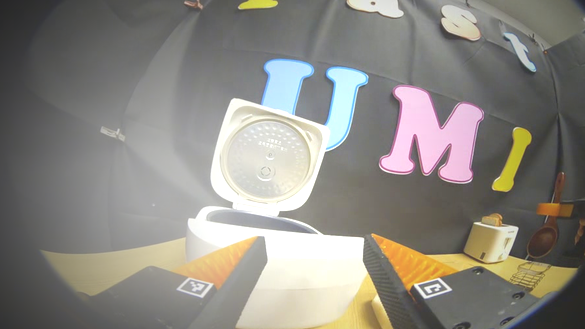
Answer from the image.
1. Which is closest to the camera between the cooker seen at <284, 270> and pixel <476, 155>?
The cooker seen at <284, 270>.
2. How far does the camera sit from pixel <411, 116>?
Around 53.9cm.
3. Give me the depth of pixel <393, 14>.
Around 54.0cm.
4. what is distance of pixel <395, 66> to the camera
Around 54.6cm.
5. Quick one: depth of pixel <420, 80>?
Around 52.7cm.
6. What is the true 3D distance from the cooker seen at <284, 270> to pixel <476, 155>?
Around 71.0cm.
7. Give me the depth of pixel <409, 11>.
Around 52.2cm.
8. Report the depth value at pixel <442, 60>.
Around 50.2cm.
